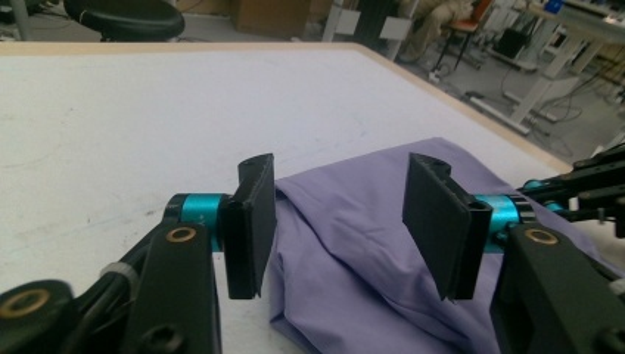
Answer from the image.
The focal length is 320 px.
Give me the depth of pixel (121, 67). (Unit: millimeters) 297
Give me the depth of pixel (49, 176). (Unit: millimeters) 183
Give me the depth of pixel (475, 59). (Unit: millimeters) 3686
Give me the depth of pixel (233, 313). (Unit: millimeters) 152
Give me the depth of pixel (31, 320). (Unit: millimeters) 48
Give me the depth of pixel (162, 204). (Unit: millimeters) 190
